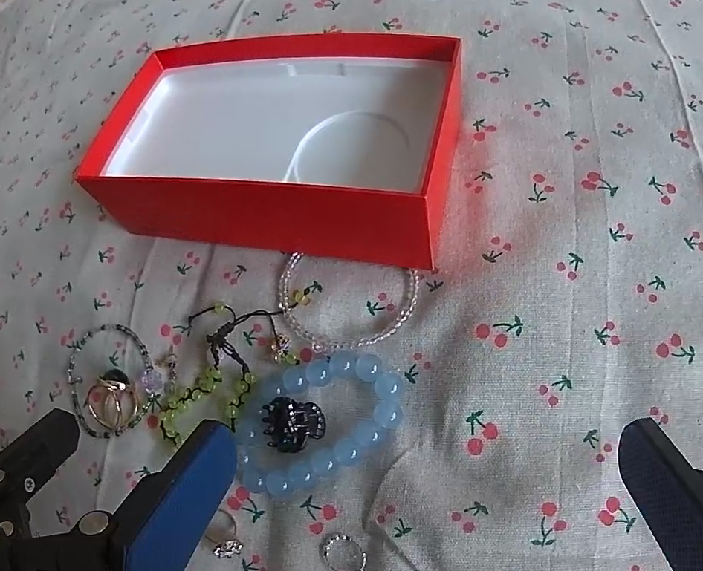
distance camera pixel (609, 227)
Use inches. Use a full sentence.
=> The depth of pixel (609, 227) is 7.1 in.
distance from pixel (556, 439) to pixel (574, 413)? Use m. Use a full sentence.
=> The segment joining pixel (556, 439) and pixel (574, 413) has a length of 0.013 m.
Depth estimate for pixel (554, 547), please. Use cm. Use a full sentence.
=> The camera sees pixel (554, 547) at a depth of 13.9 cm.
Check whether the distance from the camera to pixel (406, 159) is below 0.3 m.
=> Yes
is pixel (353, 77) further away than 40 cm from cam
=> No
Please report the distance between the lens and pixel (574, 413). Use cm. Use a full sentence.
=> Pixel (574, 413) has a depth from the camera of 16.0 cm.
